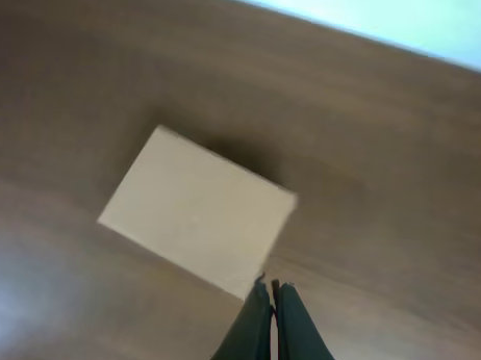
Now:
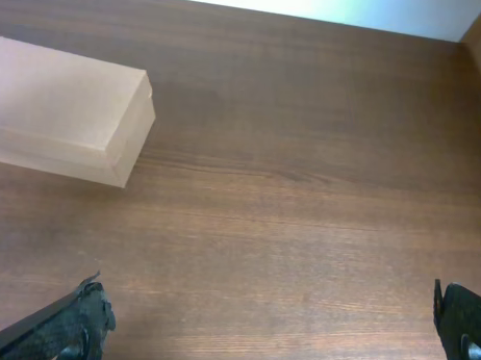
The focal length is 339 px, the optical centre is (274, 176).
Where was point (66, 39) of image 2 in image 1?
[216, 85]
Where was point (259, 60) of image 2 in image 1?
[417, 143]
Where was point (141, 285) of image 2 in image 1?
out of view
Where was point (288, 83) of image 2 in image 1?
[445, 183]
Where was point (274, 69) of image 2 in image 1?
[432, 158]
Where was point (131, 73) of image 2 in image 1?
[281, 198]
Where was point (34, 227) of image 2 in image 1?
[171, 311]
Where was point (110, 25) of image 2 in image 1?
[261, 69]
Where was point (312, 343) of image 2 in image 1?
out of view
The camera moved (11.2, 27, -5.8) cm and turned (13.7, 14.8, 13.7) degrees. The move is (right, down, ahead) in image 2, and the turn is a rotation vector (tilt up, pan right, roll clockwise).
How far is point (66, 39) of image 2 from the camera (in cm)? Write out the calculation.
Match in image 1: (216, 85)
Lens distortion: small
Without the rotation = (216, 85) rotated by (-13.7, -14.8, -13.7) degrees = (111, 192)
Disparity in y = 192 - 39 = 153 px
Pixels from centre = 192 - 176 = 16 px
Depth = (focal length * move down - pixels from centre * move ahead) / disparity = (339 * 27 - 16 * (-5.8)) / 153 = (9153 - (-92.8)) / 153 = 9245.8 / 153 = 60.4 cm
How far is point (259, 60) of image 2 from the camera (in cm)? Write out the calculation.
Match in image 1: (417, 143)
Lens distortion: small
Without the rotation = (417, 143) rotated by (-13.7, -14.8, -13.7) degrees = (321, 203)
Disparity in y = 203 - 60 = 143 px
Pixels from centre = 203 - 176 = 27 px
Depth = (focal length * move down - pixels from centre * move ahead) / disparity = (339 * 27 - 27 * (-5.8)) / 143 = (9153 - (-156.6)) / 143 = 9309.6 / 143 = 65.1 cm
